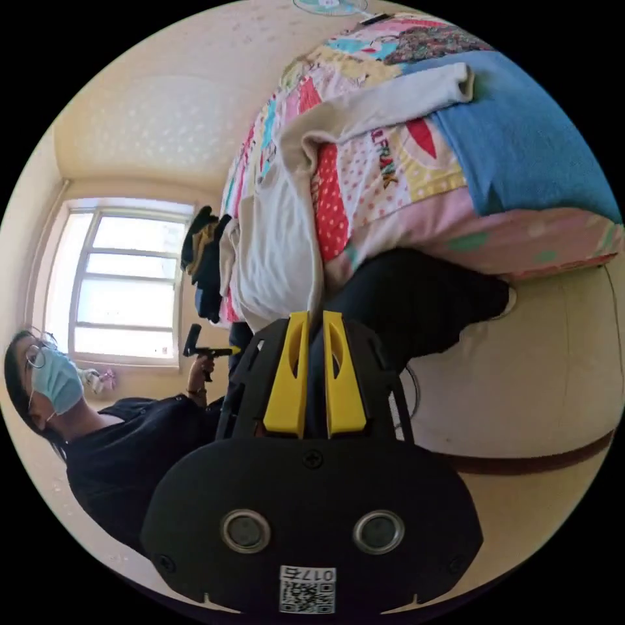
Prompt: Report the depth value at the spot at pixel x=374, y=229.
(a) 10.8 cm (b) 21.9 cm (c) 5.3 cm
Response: (b) 21.9 cm

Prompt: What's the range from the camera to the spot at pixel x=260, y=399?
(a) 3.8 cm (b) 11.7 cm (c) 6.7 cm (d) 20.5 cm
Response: (c) 6.7 cm

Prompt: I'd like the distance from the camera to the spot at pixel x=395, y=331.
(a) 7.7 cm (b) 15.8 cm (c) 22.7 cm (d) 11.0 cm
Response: (c) 22.7 cm

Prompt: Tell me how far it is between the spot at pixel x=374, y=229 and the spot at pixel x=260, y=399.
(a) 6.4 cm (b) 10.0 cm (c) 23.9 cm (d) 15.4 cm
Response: (c) 23.9 cm

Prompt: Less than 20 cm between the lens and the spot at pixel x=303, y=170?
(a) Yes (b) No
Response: (b) No

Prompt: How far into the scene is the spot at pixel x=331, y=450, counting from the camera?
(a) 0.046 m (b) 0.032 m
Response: (a) 0.046 m

